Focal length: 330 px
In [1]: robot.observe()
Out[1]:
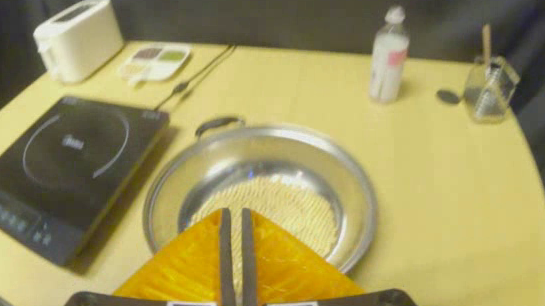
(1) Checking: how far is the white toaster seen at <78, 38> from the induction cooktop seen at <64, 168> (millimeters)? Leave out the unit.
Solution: 410
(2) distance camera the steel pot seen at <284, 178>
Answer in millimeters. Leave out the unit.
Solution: 471
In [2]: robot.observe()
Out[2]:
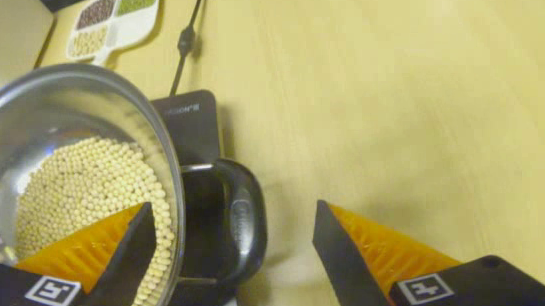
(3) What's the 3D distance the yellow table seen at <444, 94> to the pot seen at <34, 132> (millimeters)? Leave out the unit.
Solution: 402
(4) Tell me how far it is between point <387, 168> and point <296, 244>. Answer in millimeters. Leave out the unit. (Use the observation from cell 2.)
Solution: 106
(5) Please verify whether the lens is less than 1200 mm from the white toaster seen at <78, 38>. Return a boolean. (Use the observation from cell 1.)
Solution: true
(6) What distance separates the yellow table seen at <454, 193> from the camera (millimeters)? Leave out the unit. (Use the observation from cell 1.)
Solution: 445
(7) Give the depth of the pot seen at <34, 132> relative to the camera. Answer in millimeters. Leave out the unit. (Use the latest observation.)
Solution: 244
